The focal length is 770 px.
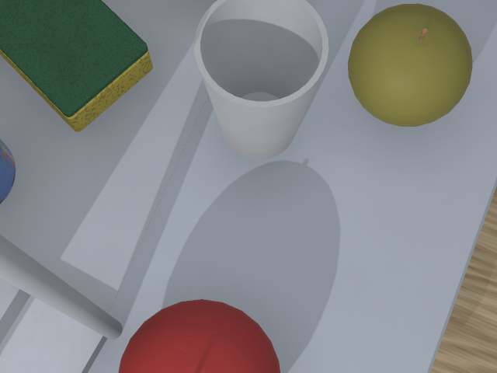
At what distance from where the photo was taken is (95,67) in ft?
1.485

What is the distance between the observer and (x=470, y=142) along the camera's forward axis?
1.549ft

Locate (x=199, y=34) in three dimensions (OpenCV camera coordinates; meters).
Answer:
(-0.024, -0.074, 0.376)

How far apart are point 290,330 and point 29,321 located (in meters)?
0.146

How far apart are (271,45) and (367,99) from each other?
63 mm

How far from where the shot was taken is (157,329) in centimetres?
37.5

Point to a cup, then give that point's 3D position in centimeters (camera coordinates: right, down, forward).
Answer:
(260, 69), at (0.7, -6.8, 45.3)

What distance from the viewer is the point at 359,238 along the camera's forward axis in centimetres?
45.5

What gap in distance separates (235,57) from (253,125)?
5.5cm

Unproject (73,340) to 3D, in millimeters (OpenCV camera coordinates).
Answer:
(-96, 84, 424)

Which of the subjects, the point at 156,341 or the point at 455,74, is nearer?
the point at 156,341

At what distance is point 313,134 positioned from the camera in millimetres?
474

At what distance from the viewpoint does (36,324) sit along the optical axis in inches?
16.81

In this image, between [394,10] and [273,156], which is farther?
[273,156]

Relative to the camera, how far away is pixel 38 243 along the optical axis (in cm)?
45.5

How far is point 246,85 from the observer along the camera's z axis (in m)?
0.467

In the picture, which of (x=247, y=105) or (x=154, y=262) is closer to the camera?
(x=247, y=105)

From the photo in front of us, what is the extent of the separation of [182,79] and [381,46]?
13.0 cm
